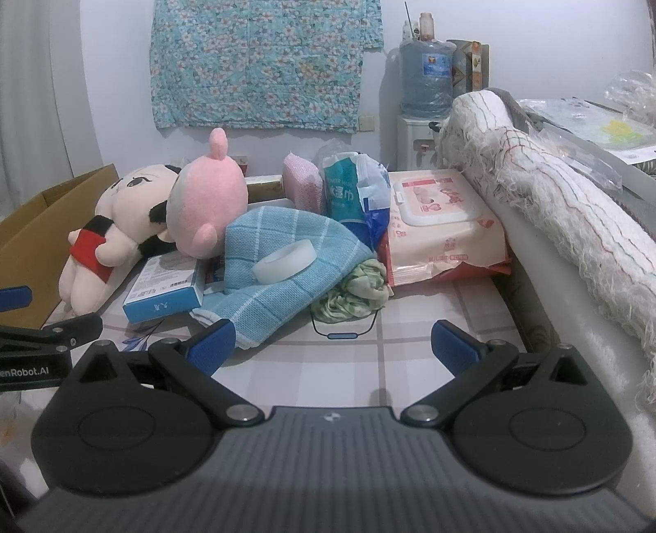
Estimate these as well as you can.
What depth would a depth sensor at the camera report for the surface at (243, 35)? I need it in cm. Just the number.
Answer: 133.5
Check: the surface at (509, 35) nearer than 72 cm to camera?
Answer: No
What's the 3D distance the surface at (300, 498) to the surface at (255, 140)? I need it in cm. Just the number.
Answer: 183.3
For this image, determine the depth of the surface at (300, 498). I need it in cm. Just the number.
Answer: 3.7
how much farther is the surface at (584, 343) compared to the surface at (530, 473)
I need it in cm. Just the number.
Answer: 8.2
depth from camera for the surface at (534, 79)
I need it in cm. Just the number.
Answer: 128.0
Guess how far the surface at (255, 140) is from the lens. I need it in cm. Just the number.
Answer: 168.7
